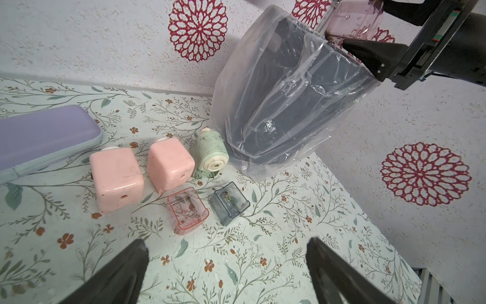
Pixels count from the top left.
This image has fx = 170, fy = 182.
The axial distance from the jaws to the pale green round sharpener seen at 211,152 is 20 cm.
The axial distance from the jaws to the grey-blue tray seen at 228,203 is 19 cm.
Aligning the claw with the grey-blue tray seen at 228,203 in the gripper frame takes 1 cm left and 15 cm down.
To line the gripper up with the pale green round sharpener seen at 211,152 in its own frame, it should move 3 cm left and 5 cm down.
